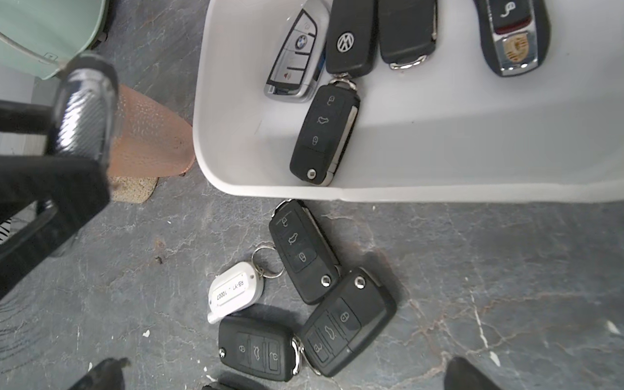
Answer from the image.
(1) what depth is the spot at pixel (205, 183) at
Solution: around 30.3 cm
(2) How far away does the spot at pixel (411, 113) sit from the point where this was shot?
Solution: around 20.5 cm
(3) In this photo, does the spot at pixel (326, 0) lie less than 10 cm from the point the shot was taken from?
Solution: no
